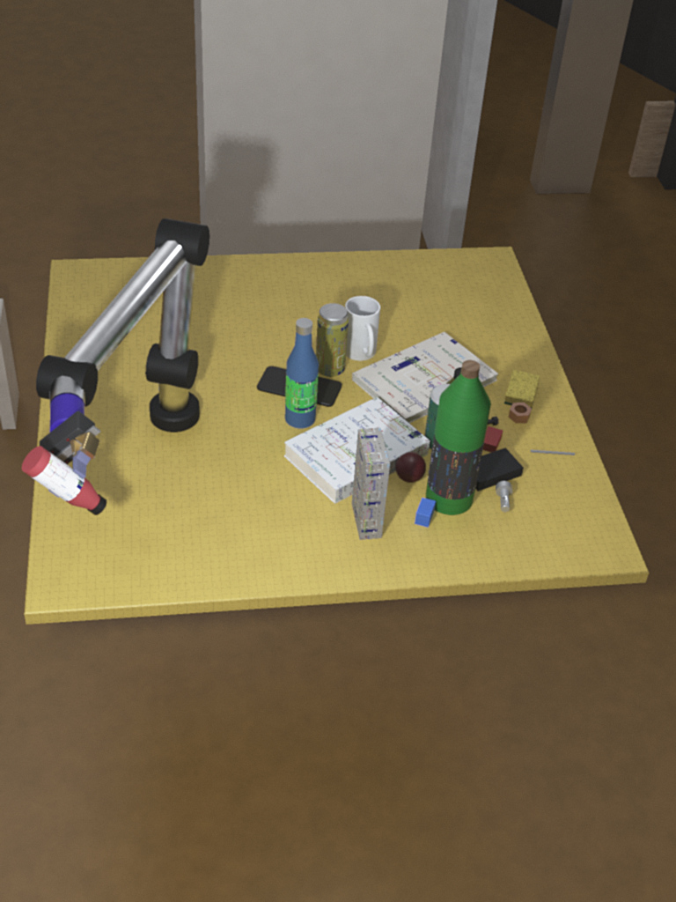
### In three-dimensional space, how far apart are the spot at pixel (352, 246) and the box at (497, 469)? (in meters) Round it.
1.5

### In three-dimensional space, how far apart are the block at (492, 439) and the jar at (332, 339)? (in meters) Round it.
0.4

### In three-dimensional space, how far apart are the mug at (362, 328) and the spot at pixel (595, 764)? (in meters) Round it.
1.2

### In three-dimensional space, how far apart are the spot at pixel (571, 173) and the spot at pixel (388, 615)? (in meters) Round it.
2.3

